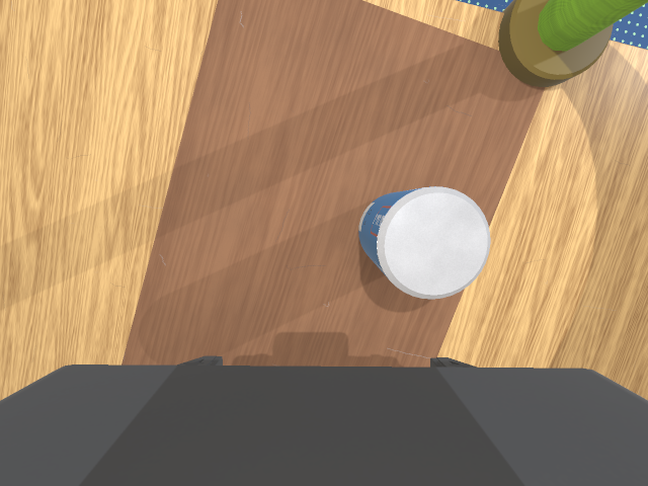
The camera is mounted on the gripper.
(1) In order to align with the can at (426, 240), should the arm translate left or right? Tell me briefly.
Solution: Right, no doubt.
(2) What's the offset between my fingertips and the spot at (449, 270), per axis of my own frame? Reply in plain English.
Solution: 7.9 cm to the right, 2.5 cm up and 7.8 cm forward in the hand's frame.
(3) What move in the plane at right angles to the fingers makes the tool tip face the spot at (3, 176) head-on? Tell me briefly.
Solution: Move 31.3 cm to the left and 10.0 cm up.
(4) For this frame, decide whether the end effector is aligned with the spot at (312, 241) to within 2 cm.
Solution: No.
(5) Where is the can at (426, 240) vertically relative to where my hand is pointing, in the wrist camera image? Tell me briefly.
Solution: 4.5 cm up in the wrist view.
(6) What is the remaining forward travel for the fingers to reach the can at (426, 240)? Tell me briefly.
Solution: 7.6 cm ahead.
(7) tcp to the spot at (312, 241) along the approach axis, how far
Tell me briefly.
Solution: Looks like 18.6 cm.
